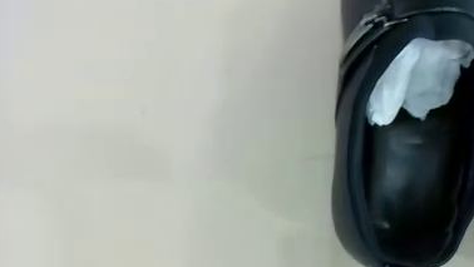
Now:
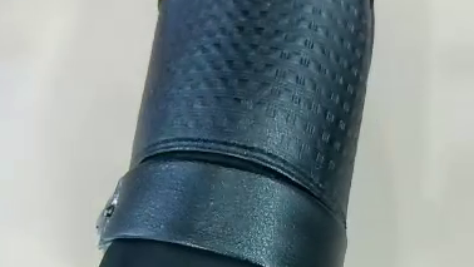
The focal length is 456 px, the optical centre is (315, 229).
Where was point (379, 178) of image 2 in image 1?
[187, 187]
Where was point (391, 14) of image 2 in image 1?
[221, 20]
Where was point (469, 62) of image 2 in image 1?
[294, 76]
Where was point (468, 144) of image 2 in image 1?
[281, 162]
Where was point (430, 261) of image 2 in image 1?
out of view
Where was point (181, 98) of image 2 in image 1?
moved
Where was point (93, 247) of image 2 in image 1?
out of view
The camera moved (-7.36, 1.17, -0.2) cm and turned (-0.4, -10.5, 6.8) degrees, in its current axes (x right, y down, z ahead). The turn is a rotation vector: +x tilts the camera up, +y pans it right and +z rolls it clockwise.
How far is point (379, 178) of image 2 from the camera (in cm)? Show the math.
Same point in image 1: (187, 187)
Lens distortion: small
Corrected for the turn = (187, 187) rotated by (0.4, 10.5, -6.8) degrees = (269, 195)
Parallax in x = 269 - 379 = -110 px
Pixels from centre = 269 - 315 = -46 px
Depth = (focal length · move right - pixels from centre · move ahead) / parallax = (456 · (-7.36) - (-46) · (-0.2)) / (-110) = (-3356.16 - 9.2) / (-110) = -3365.36 / (-110) = 30.6 cm
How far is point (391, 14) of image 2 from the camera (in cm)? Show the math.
Same point in image 1: (221, 20)
Lens distortion: too large to triangulate
Depth by eye ≈ 26.6 cm
